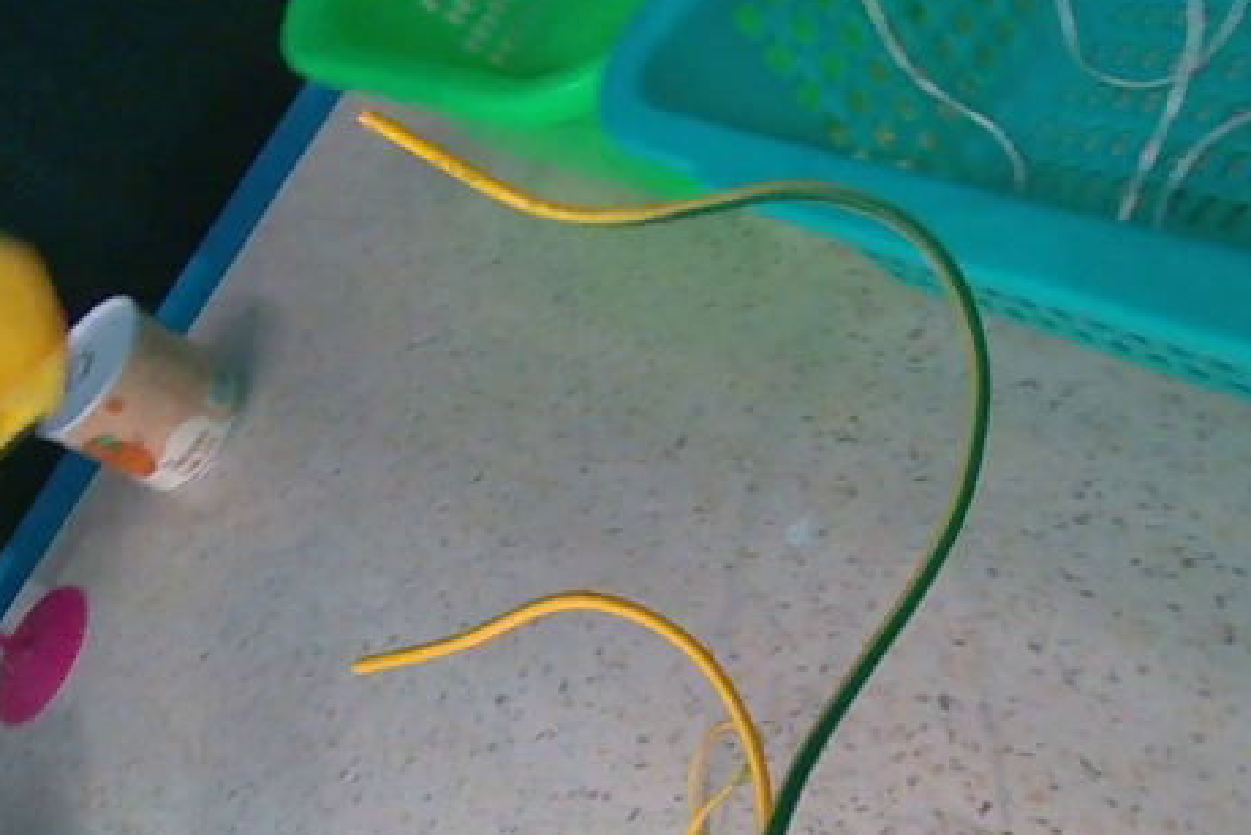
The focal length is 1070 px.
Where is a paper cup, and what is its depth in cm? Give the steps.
Pixel: (148, 406)
Edges: (107, 466), (174, 332)
Size in pixels = √((174 - 107)² + (466 - 332)²) = 150 px
True size ≈ 7.1 cm
Depth = focal length · true size / size in pixels = 1070 · 7.1 / 150 = 50.6 cm
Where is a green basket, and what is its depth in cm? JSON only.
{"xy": [474, 17], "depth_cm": 47.9}
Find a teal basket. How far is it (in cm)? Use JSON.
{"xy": [751, 72], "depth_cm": 28.2}
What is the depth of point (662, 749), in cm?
31.2
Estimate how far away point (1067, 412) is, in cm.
28.5
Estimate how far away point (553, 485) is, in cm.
38.3
